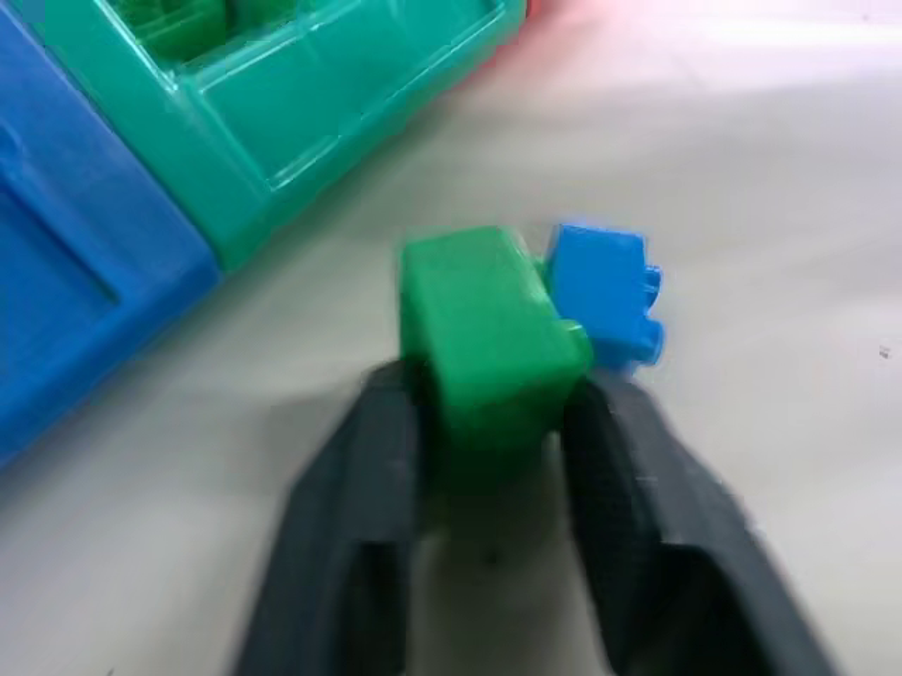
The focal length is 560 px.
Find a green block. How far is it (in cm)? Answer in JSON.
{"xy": [505, 362], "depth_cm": 7.7}
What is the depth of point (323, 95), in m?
0.123
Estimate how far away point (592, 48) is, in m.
0.225
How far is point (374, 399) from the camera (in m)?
0.075
